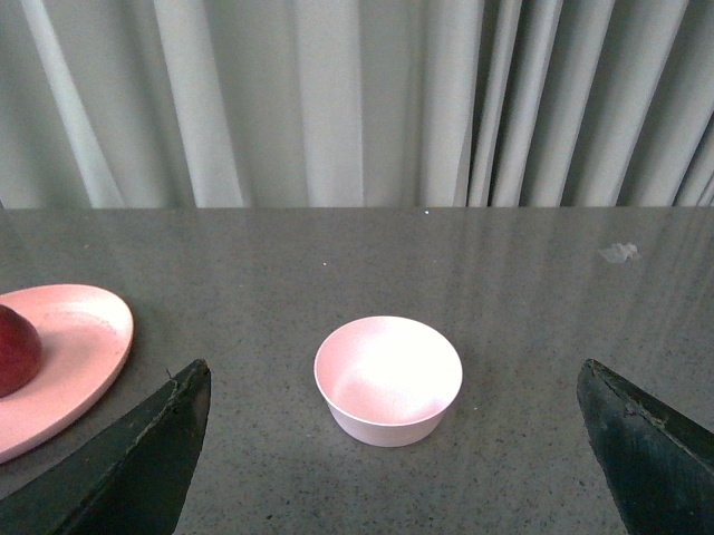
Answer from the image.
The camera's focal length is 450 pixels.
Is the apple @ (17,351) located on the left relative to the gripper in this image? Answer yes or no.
yes
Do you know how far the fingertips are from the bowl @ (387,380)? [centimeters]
32.2 centimeters
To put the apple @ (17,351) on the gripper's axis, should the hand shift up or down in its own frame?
down
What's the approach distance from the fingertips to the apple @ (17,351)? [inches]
8.9 inches
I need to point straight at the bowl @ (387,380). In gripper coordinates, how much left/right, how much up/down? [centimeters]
right by 1.9 centimeters and down by 22.3 centimeters
